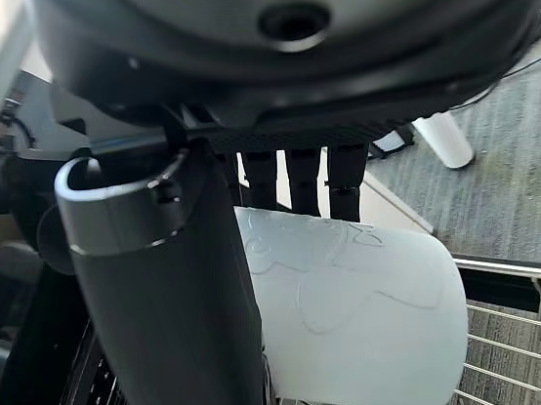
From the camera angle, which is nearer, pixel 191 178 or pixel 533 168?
pixel 191 178

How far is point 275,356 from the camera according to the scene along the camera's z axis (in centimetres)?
9.5

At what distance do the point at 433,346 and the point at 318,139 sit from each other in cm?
8.1

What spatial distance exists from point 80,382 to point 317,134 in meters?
0.26

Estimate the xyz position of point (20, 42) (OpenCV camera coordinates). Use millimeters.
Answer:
(-159, -102, 188)

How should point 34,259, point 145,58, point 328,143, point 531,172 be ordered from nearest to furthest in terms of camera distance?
point 145,58 → point 328,143 → point 34,259 → point 531,172

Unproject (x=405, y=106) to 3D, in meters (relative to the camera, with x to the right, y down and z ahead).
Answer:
(0.026, -0.018, 0.058)

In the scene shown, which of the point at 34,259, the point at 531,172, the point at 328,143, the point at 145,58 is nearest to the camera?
the point at 145,58

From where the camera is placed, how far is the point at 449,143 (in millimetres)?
655

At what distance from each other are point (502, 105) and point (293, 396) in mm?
853

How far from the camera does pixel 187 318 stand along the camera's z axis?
0.207 feet

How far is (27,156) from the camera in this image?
0.19m

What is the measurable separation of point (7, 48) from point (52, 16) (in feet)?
0.66

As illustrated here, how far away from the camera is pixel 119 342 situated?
0.06m

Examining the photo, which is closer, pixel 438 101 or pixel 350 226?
pixel 438 101

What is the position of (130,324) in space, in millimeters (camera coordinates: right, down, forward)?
(-30, 26, 60)

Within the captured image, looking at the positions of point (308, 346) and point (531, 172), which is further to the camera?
point (531, 172)

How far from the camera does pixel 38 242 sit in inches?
7.04

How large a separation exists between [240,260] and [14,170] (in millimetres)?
197

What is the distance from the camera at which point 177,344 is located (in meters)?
0.06

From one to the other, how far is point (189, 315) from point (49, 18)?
0.194 feet

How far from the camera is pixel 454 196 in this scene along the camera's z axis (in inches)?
27.13

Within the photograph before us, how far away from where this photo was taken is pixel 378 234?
11.8cm
